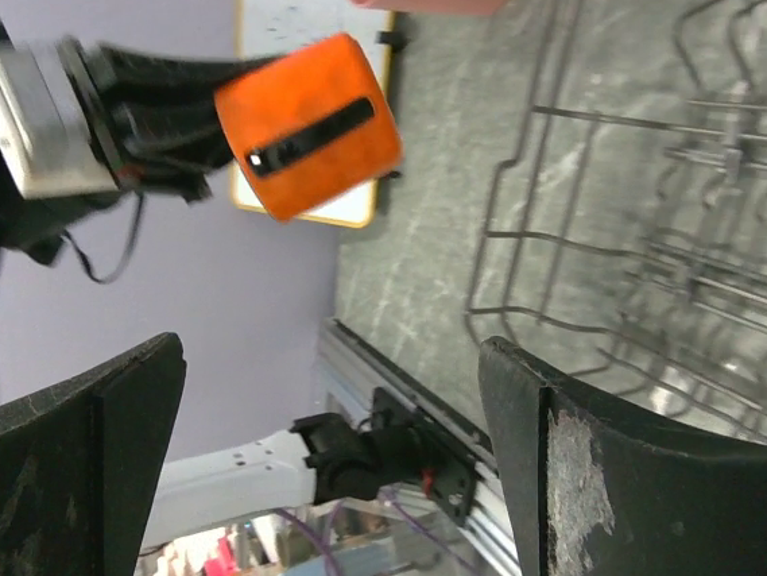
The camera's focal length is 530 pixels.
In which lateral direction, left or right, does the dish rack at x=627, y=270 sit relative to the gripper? right
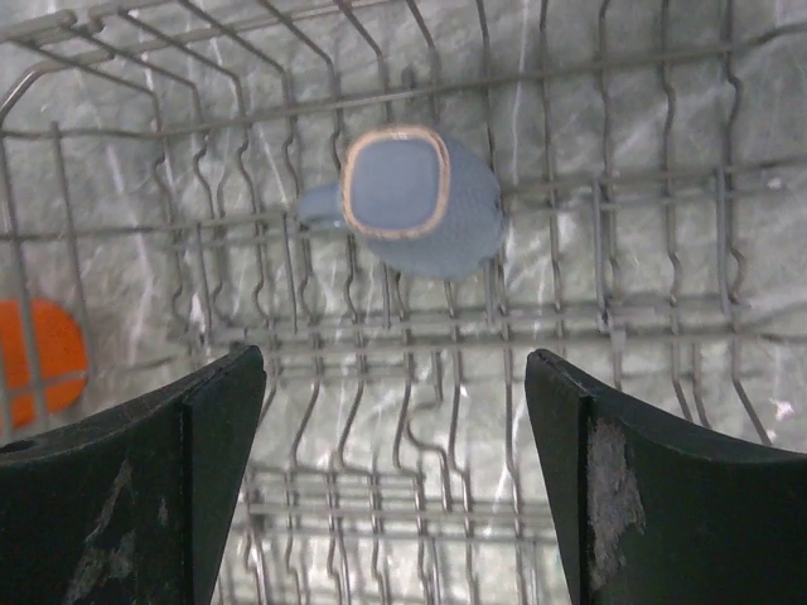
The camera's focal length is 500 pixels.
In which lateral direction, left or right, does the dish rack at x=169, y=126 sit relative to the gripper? left
